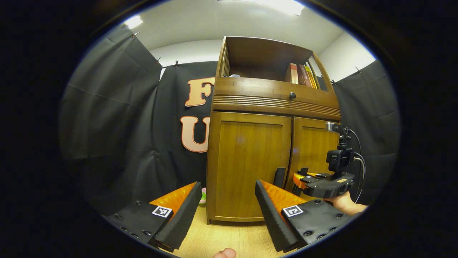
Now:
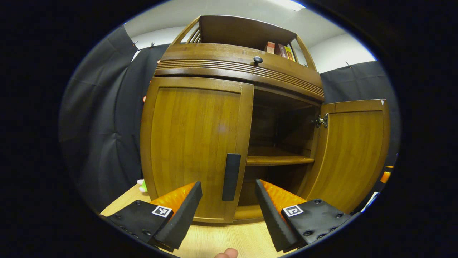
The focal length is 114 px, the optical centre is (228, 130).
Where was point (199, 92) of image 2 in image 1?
[254, 125]
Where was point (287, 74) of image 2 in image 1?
[313, 104]
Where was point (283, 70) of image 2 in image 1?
[310, 100]
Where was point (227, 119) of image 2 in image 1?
[275, 145]
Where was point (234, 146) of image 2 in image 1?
[279, 162]
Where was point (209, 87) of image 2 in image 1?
[261, 122]
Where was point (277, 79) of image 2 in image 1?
[306, 109]
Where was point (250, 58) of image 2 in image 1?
[286, 93]
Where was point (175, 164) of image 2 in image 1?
[237, 179]
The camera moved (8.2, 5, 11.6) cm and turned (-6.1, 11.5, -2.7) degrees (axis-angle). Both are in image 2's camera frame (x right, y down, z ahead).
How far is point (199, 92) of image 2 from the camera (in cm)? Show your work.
Match in image 1: (254, 125)
Lens distortion: too large to triangulate
Estimated depth ≈ 25.6 cm
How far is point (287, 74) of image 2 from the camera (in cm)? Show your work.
Match in image 1: (313, 104)
Lens distortion: too large to triangulate
Estimated depth ≈ 27.8 cm
